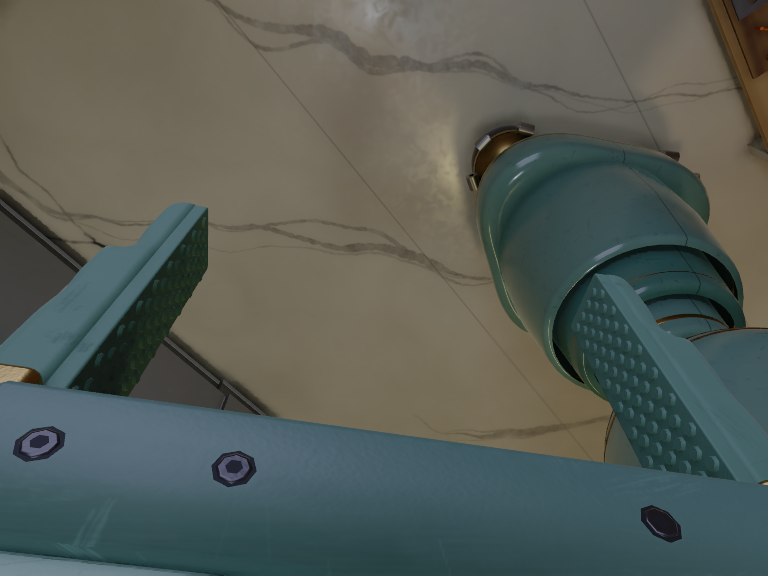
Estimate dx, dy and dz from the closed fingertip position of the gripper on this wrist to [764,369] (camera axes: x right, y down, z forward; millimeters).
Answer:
(354, 82, 338)

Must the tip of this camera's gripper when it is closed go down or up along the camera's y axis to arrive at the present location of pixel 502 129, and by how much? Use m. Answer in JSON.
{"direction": "up", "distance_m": 0.333}

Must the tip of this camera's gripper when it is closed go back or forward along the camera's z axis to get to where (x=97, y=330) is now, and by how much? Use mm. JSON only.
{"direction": "back", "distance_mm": 60}

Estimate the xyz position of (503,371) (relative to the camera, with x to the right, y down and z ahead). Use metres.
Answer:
(0.361, 0.253, 1.573)

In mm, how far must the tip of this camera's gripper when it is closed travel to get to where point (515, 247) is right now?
852

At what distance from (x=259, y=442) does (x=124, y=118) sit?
1344 millimetres

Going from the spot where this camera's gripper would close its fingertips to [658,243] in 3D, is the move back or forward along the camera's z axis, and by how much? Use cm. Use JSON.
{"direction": "forward", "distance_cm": 60.6}

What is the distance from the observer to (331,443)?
0.063m

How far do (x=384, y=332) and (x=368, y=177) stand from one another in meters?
0.465

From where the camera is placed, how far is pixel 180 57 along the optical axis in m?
1.132

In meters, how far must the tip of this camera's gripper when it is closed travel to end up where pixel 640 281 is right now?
0.680

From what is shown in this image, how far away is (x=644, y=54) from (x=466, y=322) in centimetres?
77.4

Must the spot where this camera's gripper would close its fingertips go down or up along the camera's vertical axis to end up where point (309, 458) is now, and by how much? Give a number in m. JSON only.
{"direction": "down", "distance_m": 0.025}

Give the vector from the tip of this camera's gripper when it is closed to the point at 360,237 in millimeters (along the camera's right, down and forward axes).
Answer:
(-66, -126, 1196)

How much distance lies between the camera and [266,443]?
0.061 meters

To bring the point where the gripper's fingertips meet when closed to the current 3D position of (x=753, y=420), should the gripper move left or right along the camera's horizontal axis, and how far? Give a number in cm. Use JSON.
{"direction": "right", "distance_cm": 6.9}

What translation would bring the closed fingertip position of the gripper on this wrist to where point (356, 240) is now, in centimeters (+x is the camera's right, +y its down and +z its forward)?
(-7.6, -11.8, 120.1)

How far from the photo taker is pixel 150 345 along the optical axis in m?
0.114

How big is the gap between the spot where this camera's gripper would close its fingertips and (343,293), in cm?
129.0

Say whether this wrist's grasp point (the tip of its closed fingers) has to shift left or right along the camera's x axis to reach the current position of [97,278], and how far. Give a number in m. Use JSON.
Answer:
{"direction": "left", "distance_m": 0.062}
